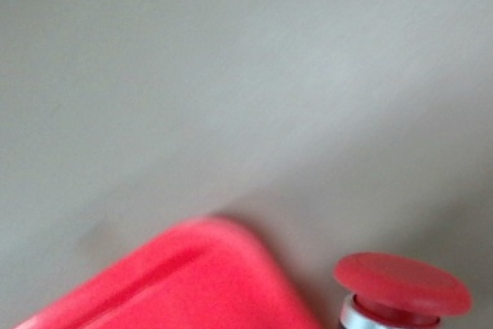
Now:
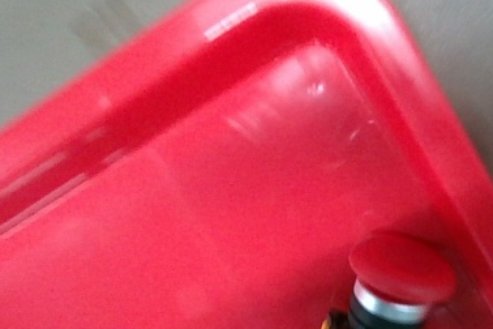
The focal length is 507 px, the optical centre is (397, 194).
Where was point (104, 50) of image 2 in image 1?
[97, 258]
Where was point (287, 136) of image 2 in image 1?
[205, 302]
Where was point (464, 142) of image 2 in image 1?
[297, 313]
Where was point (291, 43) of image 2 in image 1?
[204, 254]
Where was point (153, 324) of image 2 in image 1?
out of view
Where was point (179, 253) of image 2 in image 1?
out of view
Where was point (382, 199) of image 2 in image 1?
out of view
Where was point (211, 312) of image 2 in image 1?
out of view
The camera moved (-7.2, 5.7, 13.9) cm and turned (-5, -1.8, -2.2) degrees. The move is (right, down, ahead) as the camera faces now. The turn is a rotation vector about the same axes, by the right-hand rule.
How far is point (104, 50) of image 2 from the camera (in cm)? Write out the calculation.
Same point in image 1: (97, 258)
Lens distortion: small
Corrected for the turn = (97, 258) rotated by (5, 1.8, 2.2) degrees = (119, 202)
Shift in y = 202 - 50 = 152 px
Pixels from centre = 202 - 194 = 8 px
Depth = (focal length * move down - pixels from centre * move ahead) / shift = (507 * 5.7 - 8 * 13.9) / 152 = (2889.9 - 111.2) / 152 = 2778.7 / 152 = 18.3 cm
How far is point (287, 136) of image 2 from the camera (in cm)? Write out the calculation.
Same point in image 1: (205, 302)
Lens distortion: small
Corrected for the turn = (205, 302) rotated by (5, 1.8, 2.2) degrees = (222, 249)
Shift in y = 249 - 136 = 113 px
Pixels from centre = 249 - 194 = 55 px
Depth = (focal length * move down - pixels from centre * move ahead) / shift = (507 * 5.7 - 55 * 13.9) / 113 = (2889.9 - 764.5) / 113 = 2125.4 / 113 = 18.8 cm
